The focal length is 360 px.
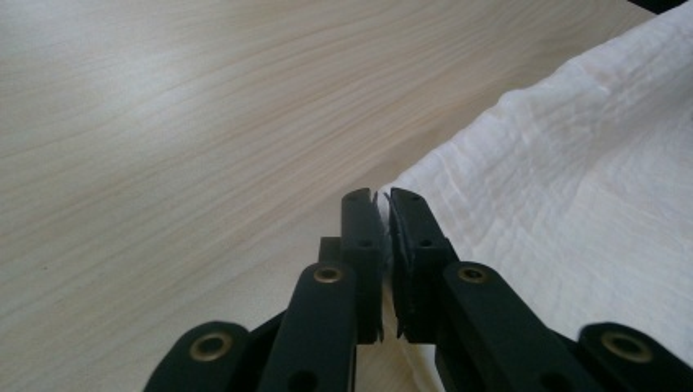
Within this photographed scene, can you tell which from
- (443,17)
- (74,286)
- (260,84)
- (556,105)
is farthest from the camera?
(443,17)

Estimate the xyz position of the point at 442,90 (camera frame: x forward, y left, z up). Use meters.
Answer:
(0.228, -0.063, 0.068)

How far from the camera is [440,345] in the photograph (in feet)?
0.249

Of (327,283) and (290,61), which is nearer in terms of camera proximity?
(327,283)

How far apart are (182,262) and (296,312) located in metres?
0.087

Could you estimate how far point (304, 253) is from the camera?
14.2 cm

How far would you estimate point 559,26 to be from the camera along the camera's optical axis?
1.080 ft

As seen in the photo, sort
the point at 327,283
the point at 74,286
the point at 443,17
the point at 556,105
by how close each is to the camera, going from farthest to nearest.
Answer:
the point at 443,17, the point at 556,105, the point at 74,286, the point at 327,283

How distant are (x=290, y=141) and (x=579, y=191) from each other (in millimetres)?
152

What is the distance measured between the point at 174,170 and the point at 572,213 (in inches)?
7.46

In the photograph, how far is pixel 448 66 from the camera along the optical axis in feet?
0.811

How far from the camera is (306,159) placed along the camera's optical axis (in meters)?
0.171

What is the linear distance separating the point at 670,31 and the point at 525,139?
124 millimetres

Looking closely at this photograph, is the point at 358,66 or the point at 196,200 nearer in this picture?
the point at 196,200

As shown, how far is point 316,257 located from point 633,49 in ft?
0.658

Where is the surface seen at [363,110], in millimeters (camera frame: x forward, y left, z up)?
(202, -11, 48)

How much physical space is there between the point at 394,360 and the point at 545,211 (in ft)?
0.362

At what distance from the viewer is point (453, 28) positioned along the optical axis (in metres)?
0.284

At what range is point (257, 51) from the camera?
0.215 m

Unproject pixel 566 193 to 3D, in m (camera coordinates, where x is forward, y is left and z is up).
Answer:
(0.180, -0.113, 0.001)

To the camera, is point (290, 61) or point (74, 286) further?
point (290, 61)

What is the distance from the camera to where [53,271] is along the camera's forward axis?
0.393 feet

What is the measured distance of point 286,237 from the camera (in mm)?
145
